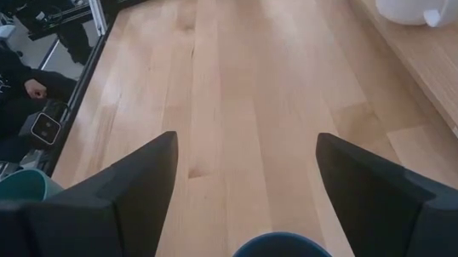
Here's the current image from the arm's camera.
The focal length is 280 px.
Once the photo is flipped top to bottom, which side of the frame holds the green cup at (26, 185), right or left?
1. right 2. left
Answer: 2. left
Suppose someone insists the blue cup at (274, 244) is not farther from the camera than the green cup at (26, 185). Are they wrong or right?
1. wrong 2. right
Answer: 2. right
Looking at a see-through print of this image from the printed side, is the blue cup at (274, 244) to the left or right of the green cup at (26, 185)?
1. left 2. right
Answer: 2. right
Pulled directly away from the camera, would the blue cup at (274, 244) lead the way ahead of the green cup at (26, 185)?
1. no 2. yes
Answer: 1. no
